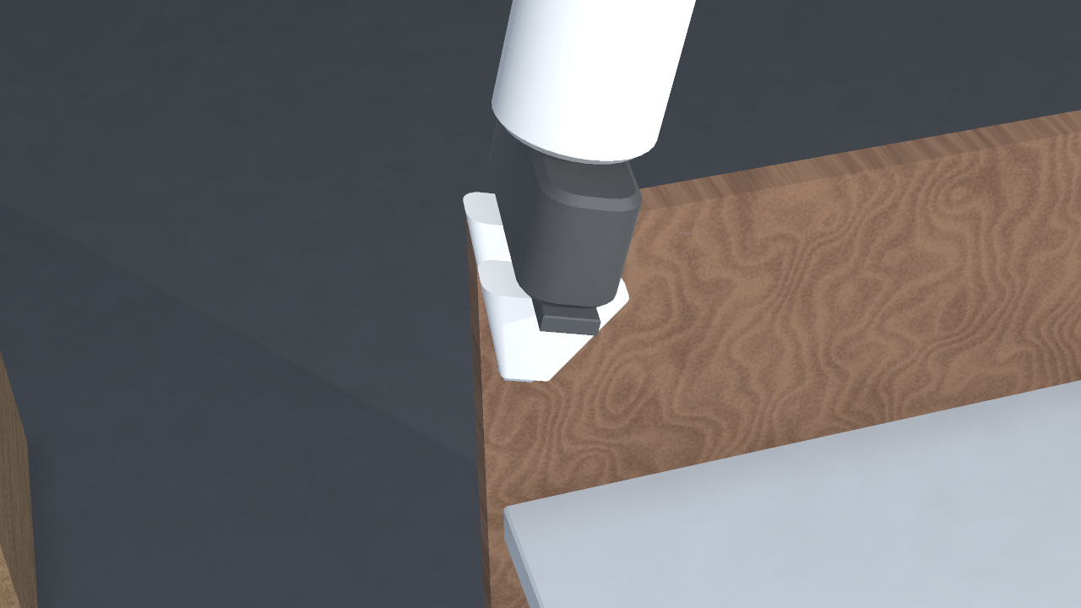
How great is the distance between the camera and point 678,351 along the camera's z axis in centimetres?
92.5

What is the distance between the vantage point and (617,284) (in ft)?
1.628

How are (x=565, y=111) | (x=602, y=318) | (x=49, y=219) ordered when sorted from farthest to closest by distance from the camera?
(x=49, y=219) → (x=602, y=318) → (x=565, y=111)

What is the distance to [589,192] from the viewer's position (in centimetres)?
47.5

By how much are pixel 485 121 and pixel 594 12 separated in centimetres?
225.9

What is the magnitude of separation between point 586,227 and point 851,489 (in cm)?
54.4

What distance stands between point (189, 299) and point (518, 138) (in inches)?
75.68

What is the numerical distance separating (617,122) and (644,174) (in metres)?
2.111

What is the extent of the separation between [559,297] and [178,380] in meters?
1.795

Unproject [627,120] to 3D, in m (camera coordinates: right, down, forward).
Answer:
(0.026, -0.055, 0.482)

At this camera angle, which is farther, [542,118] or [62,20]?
[62,20]

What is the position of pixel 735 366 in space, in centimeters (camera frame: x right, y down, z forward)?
(11.5, 3.7, 94.7)

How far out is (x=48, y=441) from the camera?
2118 mm

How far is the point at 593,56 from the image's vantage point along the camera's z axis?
46.7 centimetres

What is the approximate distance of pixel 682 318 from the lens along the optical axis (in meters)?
0.910

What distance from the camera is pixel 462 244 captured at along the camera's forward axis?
8.010ft

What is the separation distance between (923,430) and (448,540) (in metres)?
1.050

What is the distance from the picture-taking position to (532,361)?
53.4 centimetres

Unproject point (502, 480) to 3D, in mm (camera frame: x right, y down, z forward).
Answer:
(-22, 104, 950)

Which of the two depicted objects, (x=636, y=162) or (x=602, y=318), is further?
(x=636, y=162)

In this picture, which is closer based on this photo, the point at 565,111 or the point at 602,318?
the point at 565,111

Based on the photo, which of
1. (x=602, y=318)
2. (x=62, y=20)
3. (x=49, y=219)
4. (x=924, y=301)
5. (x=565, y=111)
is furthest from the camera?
(x=62, y=20)

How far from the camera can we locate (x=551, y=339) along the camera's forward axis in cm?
52.5
